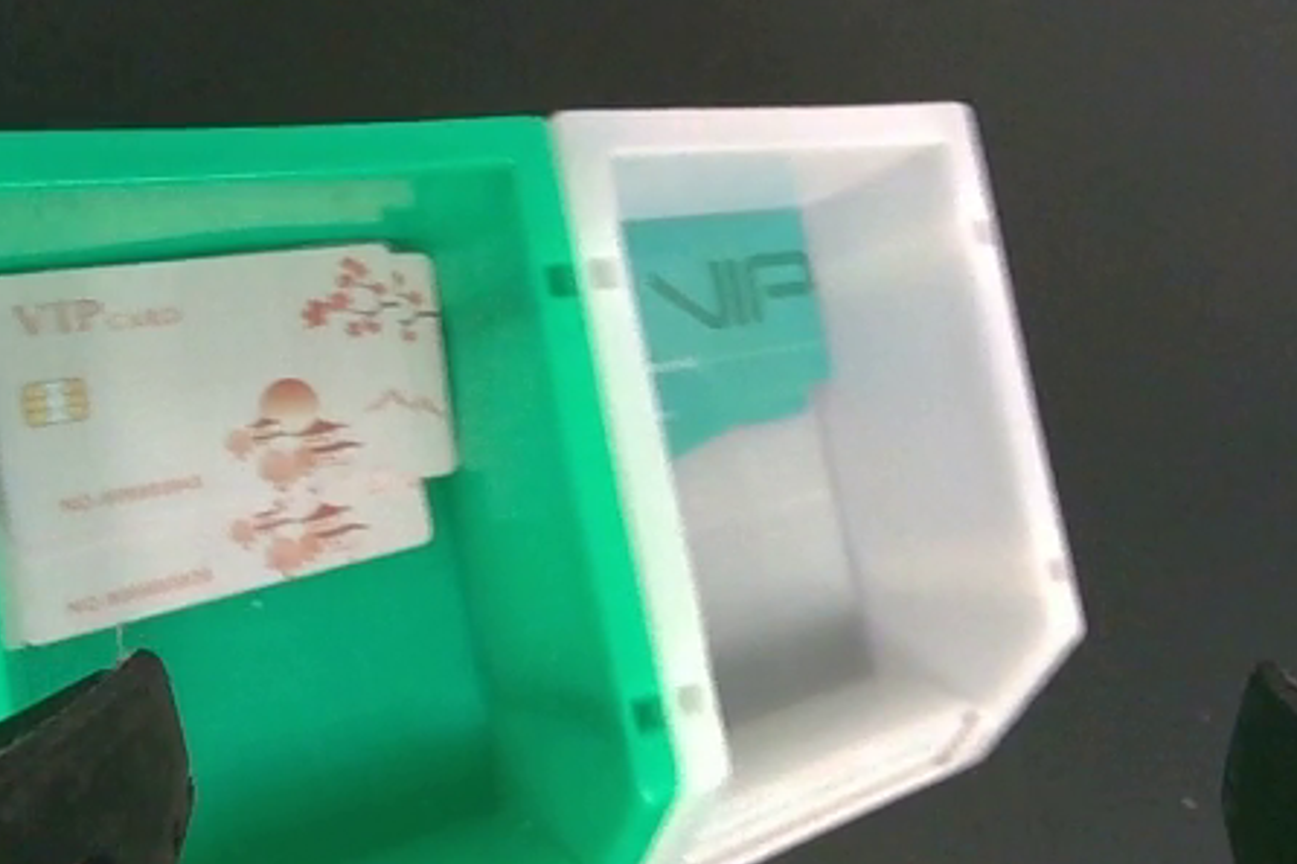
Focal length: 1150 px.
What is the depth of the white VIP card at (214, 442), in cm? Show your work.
Real span ≈ 7.2 cm
Endpoints: (189, 261), (236, 592)
Span in pixels = √((236 − 189)² + (592 − 261)²) = 334 px
Distance = focal length × real span ÷ span in pixels = 1150 × 7.2 ÷ 334 = 24.8 cm
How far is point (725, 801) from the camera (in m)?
0.270
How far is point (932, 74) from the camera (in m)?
0.409
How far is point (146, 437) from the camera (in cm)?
23.9
